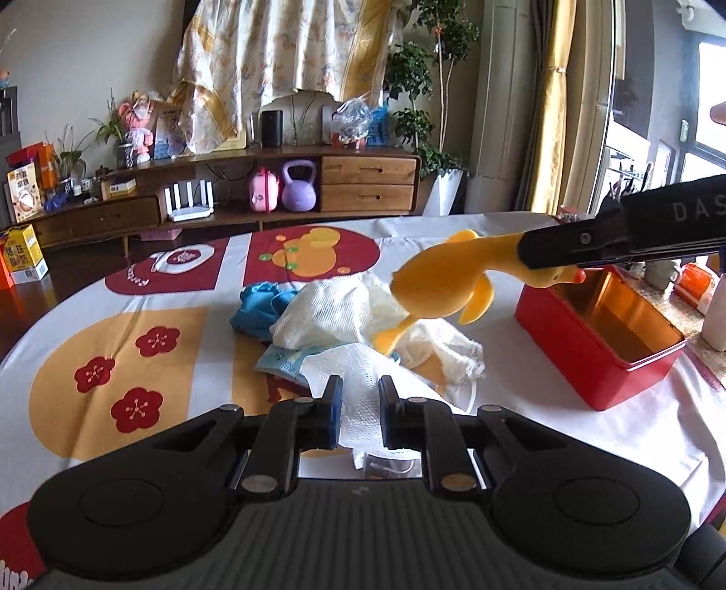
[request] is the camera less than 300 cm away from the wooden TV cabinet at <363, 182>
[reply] yes
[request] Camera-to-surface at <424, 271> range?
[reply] 17.9 cm
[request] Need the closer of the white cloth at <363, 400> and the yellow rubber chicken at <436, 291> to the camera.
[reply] the white cloth
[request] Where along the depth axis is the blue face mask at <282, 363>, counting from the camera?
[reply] 29.7 cm
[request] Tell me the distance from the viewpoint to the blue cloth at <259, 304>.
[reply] 36.0 cm
